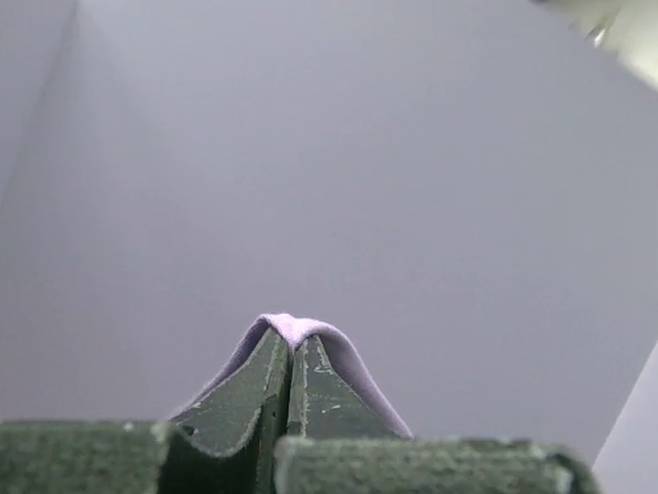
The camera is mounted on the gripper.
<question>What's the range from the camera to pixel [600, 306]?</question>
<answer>Close to 939 mm.</answer>
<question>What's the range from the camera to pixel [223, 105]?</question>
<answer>Close to 765 mm.</answer>
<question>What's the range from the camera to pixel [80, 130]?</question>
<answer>Close to 743 mm.</answer>
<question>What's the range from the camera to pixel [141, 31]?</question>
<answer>Close to 730 mm.</answer>
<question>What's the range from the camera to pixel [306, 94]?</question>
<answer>Close to 777 mm.</answer>
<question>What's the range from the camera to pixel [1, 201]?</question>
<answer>Close to 739 mm.</answer>
